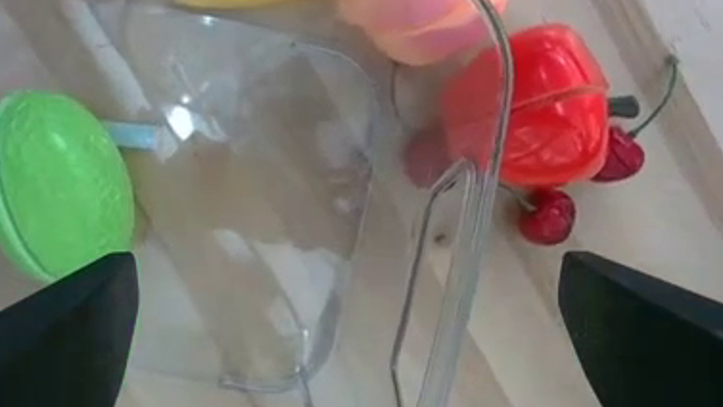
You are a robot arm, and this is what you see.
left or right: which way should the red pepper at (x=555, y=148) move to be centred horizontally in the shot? left
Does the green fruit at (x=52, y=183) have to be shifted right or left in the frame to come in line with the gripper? right
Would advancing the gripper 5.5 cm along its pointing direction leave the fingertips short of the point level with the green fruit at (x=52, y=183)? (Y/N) Y
